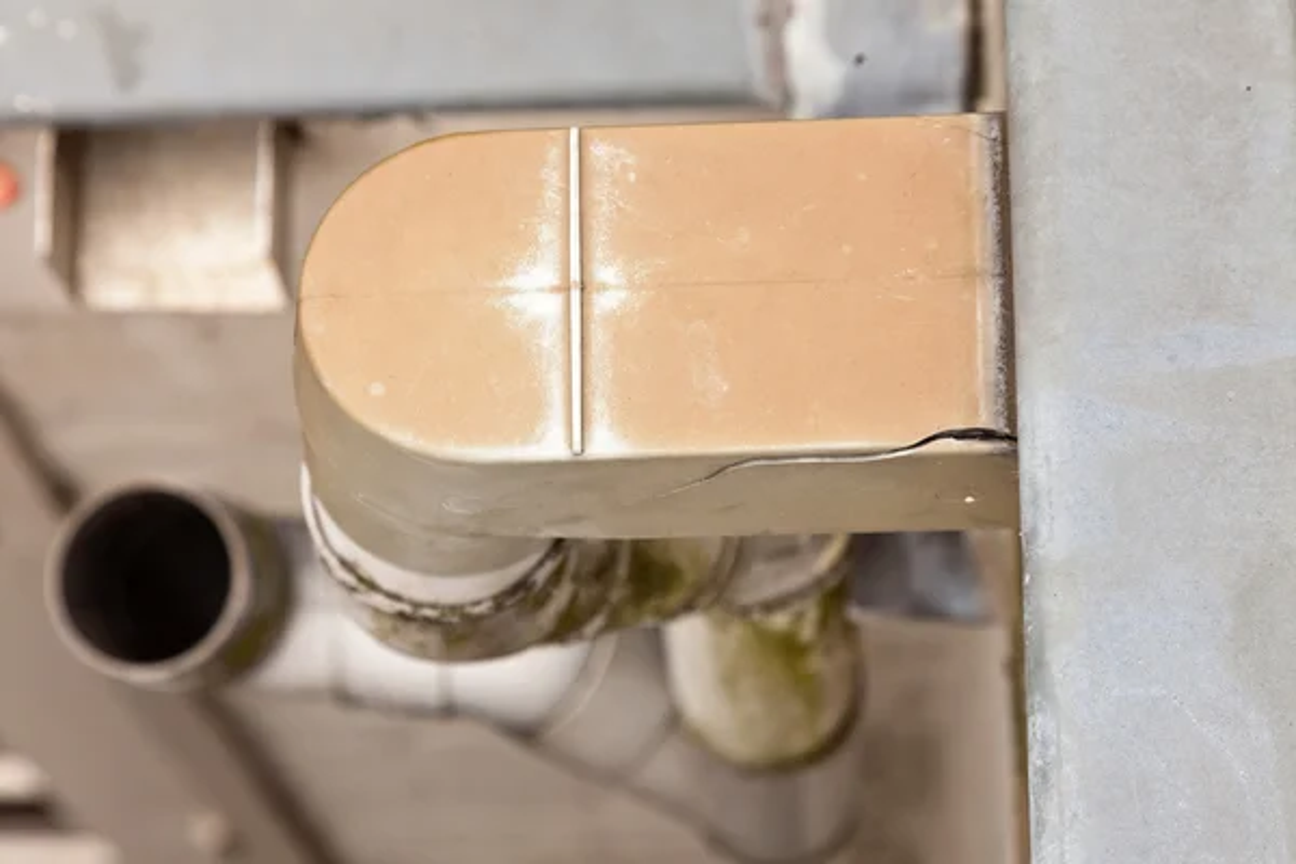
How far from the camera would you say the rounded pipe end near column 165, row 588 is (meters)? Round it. Around 1.00 m
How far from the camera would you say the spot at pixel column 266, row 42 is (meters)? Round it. Around 0.82 m
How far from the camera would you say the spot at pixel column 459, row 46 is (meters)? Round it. Around 0.82 m
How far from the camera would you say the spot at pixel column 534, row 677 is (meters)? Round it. Around 1.01 m
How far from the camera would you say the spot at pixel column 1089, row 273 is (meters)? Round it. Around 0.57 m
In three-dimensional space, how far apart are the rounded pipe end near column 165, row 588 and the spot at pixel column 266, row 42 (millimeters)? Around 303 mm
